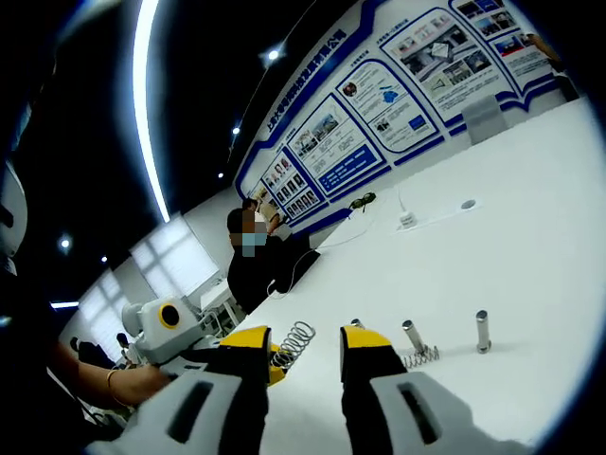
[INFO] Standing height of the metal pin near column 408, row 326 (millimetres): 57
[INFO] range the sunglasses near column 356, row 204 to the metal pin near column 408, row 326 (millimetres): 1006
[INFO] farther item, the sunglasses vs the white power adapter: sunglasses
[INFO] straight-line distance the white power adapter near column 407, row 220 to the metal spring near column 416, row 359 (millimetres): 371
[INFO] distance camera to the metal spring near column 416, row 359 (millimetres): 170
